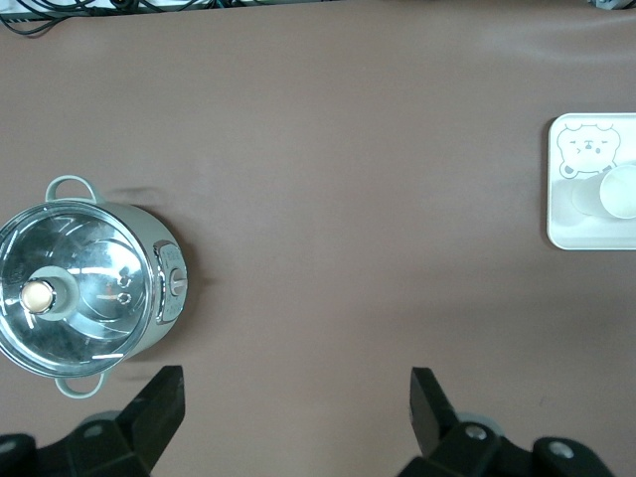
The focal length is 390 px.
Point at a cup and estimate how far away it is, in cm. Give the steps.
Location: (606, 194)
Edges: (604, 172), (604, 216)
Span in pixels = 216 − 172 = 44 px
True span ≈ 6.4 cm
Distance from the camera = focal length × true span / span in pixels = 390 × 6.4 / 44 = 56.7 cm
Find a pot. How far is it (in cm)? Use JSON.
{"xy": [93, 277], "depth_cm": 58.1}
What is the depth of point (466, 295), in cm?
63.8
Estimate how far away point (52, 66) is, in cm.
64.3
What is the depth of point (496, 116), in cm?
63.0
